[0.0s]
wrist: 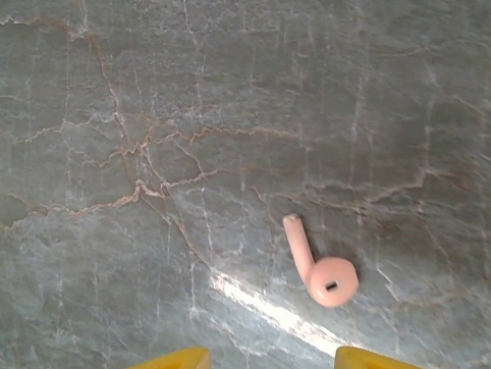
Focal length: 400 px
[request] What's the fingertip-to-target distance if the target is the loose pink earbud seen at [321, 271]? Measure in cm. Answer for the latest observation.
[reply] 3.9
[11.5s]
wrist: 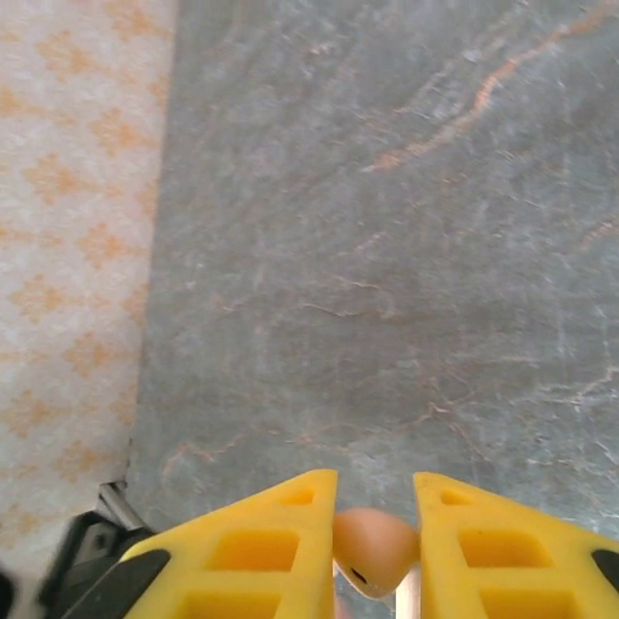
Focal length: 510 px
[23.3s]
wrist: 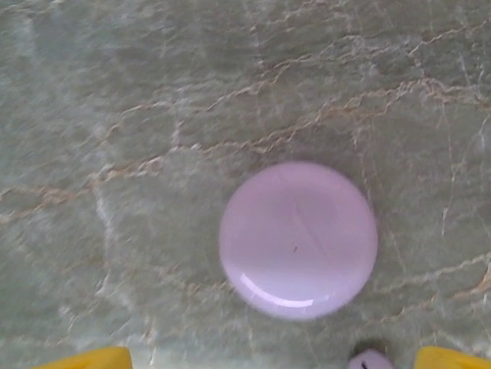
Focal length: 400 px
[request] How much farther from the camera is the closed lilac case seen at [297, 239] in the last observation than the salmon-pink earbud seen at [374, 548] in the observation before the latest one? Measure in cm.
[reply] 3.3
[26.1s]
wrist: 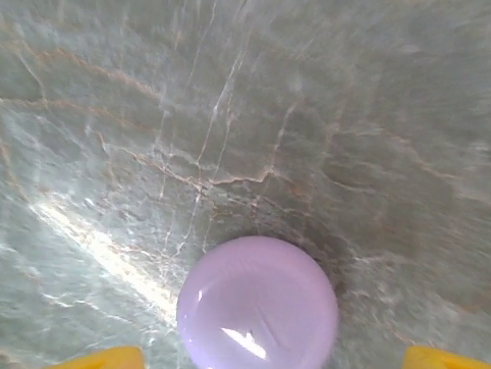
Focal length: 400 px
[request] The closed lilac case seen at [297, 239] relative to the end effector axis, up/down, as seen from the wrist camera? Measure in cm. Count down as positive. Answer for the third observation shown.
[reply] -1.4
